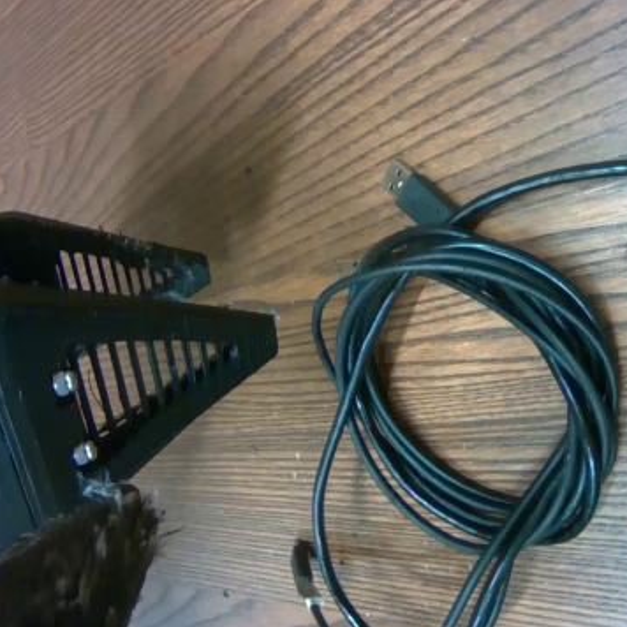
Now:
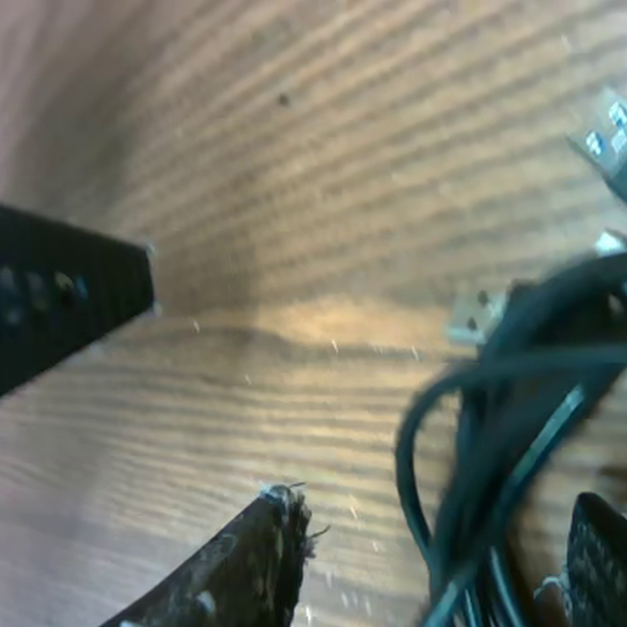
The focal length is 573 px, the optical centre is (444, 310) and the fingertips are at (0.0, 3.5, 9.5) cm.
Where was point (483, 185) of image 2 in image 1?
[351, 209]
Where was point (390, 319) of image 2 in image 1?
[316, 283]
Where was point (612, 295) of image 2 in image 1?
[394, 248]
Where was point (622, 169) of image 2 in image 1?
[400, 197]
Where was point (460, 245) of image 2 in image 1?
[345, 240]
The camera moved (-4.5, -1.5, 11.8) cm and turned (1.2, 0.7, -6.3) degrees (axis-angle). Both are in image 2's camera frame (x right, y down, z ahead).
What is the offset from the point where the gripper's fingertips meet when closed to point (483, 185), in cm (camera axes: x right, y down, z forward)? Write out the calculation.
Same point in image 1: (351, 209)
Lens distortion: small
With the camera's turn undone = (351, 209) rotated by (-1.2, -0.7, 6.3) degrees = (355, 211)
Shift in x = 355 - 483 = -128 px
Pixels from centre = 355 - 444 = -89 px
Depth = (focal length * move right - pixels from centre * move ahead) / shift = (573 * (-4.5) - (-89) * 11.8) / (-128) = (-2578.5 - (-1050.2)) / (-128) = -1528.3 / (-128) = 11.9 cm
Right of the camera = (x - centre x) * depth / focal length = (483 - 444) * 11.9 / 573 = 0.8 cm
Down from the camera = (y - centre y) * depth / focal length = (185 - 310) * 11.9 / 573 = -2.6 cm
Offset = (right, down, depth) - fingertips = (0.8, -2.6, 11.9) - (0.0, 3.5, 9.5) = (0.8, -6.1, 2.4) cm
Would the fingertips close on that exact spot? no
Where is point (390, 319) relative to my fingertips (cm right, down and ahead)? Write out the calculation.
Same point in image 1: (316, 283)
Lens distortion: small
With the camera's turn undone = (316, 283) rotated by (-1.2, -0.7, 6.3) degrees = (312, 281)
Shift in x = 312 - 390 = -78 px
Pixels from centre = 312 - 444 = -132 px
Depth = (focal length * move right - pixels from centre * move ahead) / shift = (573 * (-4.5) - (-132) * 11.8) / (-78) = (-2578.5 - (-1557.6)) / (-78) = -1020.9 / (-78) = 13.1 cm
Right of the camera = (x - centre x) * depth / focal length = (390 - 444) * 13.1 / 573 = -1.2 cm
Down from the camera = (y - centre y) * depth / focal length = (319 - 310) * 13.1 / 573 = 0.2 cm
Offset = (right, down, depth) - fingertips = (-1.2, 0.2, 13.1) - (0.0, 3.5, 9.5) = (-1.2, -3.3, 3.6) cm
Would the fingertips close on that exact spot? no
